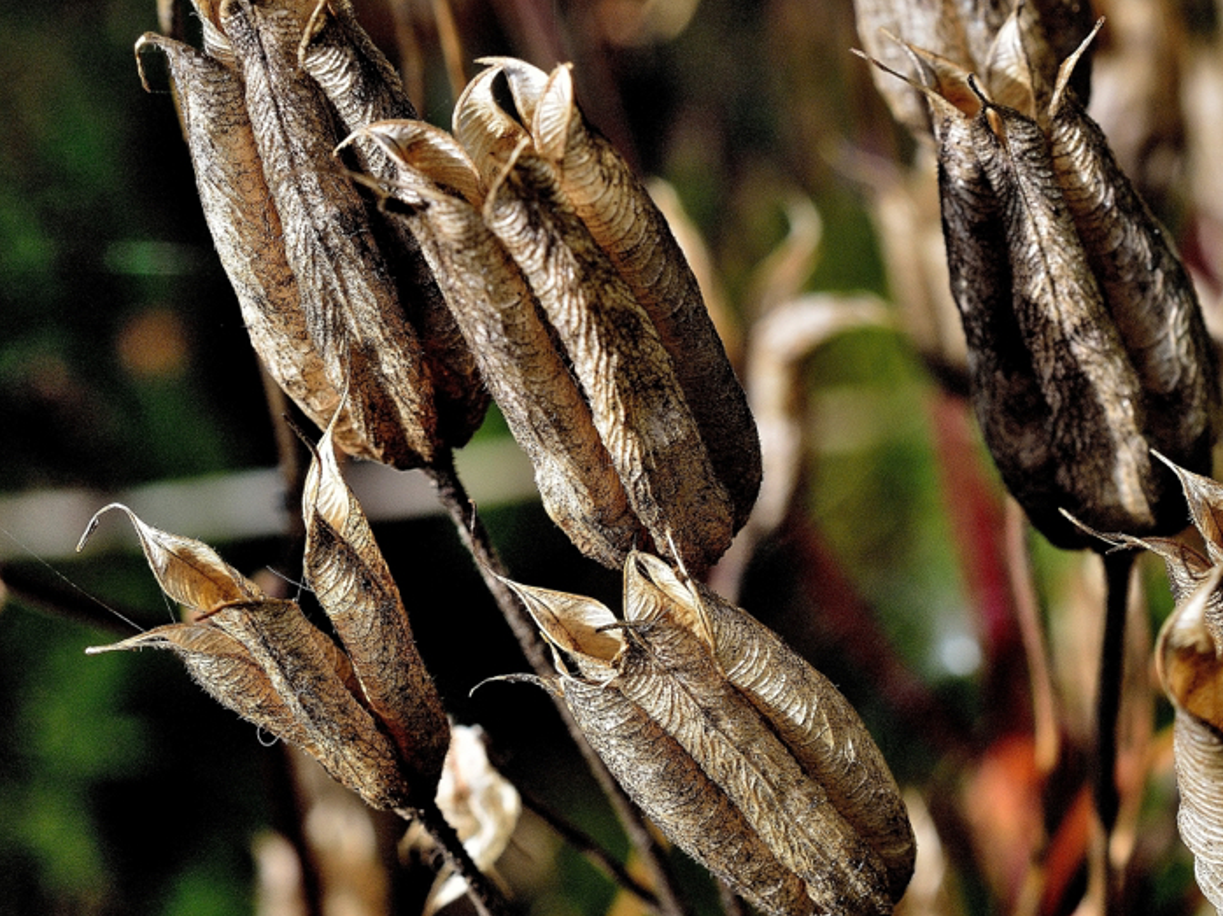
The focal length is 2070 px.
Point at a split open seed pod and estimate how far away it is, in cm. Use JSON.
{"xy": [1069, 305], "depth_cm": 8.2}
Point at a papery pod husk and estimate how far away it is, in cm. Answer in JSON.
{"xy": [356, 112], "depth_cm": 7.5}
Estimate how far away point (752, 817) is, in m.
0.078
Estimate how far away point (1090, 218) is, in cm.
8.1
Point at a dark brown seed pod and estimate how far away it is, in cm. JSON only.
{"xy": [332, 237], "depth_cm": 7.8}
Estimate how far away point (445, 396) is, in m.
0.082
